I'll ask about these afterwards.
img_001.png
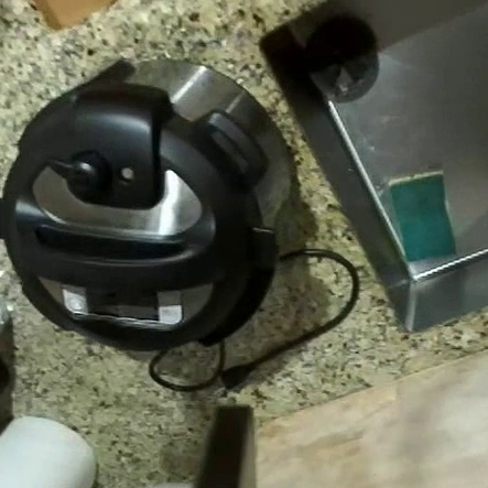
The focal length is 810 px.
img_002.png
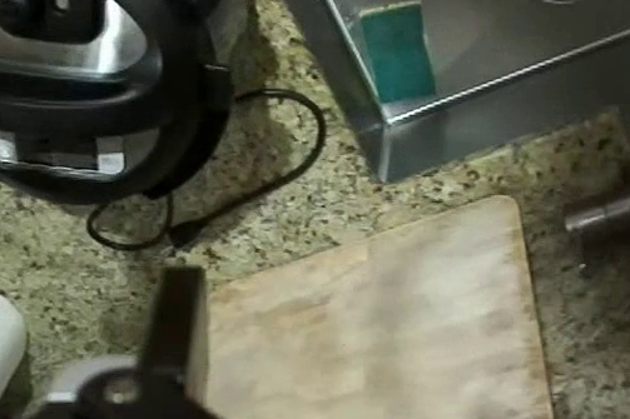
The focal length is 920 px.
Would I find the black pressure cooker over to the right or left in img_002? Left.
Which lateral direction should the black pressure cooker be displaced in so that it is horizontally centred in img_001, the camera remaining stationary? Right.
